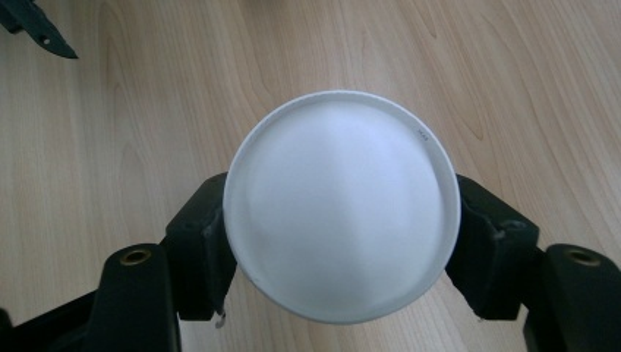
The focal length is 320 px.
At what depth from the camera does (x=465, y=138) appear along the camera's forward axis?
0.258m

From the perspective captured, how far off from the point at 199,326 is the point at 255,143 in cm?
21.1

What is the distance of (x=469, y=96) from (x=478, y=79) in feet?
0.056

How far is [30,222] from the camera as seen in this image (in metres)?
0.262

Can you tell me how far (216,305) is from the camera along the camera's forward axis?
73mm

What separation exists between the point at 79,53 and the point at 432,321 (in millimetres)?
379

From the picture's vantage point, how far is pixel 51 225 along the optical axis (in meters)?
0.261

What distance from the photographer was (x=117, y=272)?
6.2 cm

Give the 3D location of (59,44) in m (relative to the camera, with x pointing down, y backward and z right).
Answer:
(-0.057, -0.138, -0.110)

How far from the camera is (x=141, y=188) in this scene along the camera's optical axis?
0.263 metres

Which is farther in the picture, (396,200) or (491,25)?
(491,25)

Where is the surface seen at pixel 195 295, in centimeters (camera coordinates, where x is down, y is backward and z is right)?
(2.7, -7.1, -2.6)

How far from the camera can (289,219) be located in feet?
0.256

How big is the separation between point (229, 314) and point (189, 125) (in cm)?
15.7

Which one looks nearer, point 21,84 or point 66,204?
point 66,204

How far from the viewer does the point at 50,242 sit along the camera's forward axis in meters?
0.258

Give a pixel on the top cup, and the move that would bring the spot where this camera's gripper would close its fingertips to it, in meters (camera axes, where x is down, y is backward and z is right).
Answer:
(341, 204), offset (0.001, 0.034, -0.001)
